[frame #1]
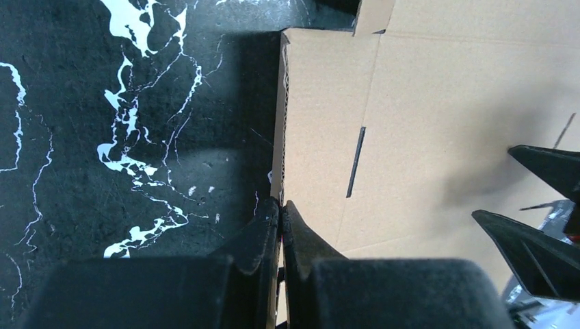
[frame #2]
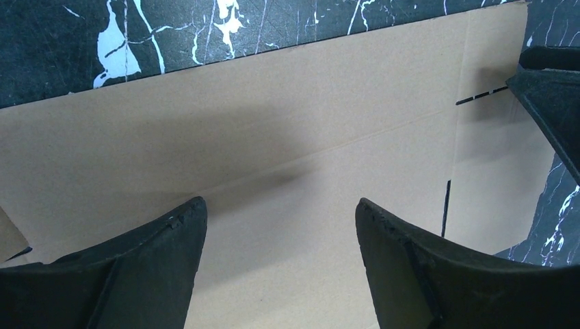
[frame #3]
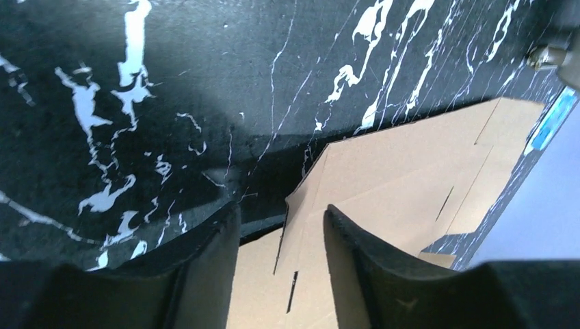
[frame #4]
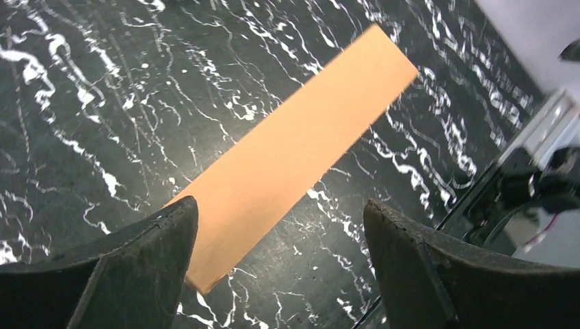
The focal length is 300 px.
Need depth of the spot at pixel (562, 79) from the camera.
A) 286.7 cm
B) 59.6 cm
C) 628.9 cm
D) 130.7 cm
B
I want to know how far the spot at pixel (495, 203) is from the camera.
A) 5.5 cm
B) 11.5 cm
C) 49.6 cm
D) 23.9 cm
C
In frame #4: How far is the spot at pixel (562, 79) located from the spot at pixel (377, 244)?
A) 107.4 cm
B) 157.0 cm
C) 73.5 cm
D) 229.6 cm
C
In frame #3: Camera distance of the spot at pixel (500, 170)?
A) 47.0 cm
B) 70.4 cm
A
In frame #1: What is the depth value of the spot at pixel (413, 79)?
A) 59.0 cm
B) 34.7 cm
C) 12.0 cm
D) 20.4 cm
D
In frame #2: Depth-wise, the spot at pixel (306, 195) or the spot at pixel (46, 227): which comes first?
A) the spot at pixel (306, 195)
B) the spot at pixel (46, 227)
B
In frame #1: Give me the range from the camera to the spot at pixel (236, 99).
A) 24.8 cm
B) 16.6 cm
B
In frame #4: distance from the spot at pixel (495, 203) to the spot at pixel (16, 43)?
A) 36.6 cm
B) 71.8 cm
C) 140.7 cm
B
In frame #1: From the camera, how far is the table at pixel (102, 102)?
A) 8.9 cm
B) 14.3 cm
B
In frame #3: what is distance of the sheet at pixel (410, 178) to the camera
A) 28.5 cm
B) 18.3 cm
A
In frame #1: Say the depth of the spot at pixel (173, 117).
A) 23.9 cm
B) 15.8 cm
B
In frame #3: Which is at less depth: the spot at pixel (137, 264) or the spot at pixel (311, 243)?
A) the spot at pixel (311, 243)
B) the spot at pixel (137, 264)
B
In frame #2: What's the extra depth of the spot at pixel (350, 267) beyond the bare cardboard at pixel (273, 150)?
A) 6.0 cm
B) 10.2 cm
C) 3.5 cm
A
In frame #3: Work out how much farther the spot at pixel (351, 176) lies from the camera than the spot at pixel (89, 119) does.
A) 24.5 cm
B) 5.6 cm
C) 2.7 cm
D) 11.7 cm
D
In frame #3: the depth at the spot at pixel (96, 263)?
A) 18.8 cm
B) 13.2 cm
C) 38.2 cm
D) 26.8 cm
B
